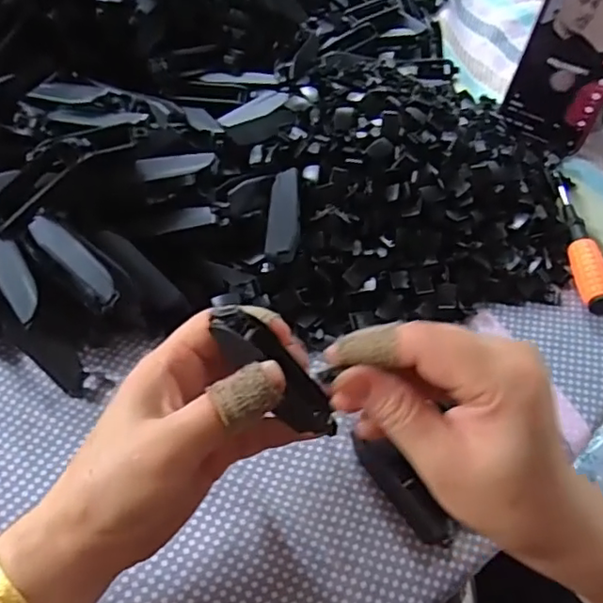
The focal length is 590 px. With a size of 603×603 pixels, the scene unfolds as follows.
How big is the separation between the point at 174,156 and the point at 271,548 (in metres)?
0.240

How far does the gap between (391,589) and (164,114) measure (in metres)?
0.328

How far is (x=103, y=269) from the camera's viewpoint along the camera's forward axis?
33.8 centimetres

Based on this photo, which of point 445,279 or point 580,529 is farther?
point 445,279

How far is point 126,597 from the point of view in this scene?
0.932ft

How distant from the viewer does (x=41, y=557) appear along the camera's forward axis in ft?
0.729

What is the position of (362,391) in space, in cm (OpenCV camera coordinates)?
(2.4, 3.5, 22.7)

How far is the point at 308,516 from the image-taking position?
1.014 feet

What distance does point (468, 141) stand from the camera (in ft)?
1.401

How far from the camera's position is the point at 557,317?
396 mm

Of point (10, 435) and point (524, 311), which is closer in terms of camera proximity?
point (10, 435)

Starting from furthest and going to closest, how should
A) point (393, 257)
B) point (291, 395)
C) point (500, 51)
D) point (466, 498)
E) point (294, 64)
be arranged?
point (500, 51) → point (294, 64) → point (393, 257) → point (291, 395) → point (466, 498)

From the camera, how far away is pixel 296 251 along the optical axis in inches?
14.87

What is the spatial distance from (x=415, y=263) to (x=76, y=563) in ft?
0.872

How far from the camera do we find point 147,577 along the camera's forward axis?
11.44 inches

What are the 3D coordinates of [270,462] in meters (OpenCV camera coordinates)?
(-0.017, 0.089, 0.328)

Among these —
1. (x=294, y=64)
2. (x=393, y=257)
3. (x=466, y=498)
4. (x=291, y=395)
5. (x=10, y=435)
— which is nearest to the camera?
(x=466, y=498)

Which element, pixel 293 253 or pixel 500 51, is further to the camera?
pixel 500 51

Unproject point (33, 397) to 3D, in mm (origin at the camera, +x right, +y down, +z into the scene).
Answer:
(-157, 56, 346)

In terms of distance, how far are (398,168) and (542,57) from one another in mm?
191

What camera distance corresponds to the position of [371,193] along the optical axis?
39.3 cm

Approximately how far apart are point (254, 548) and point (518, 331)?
217 millimetres

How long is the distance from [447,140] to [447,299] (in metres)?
0.118
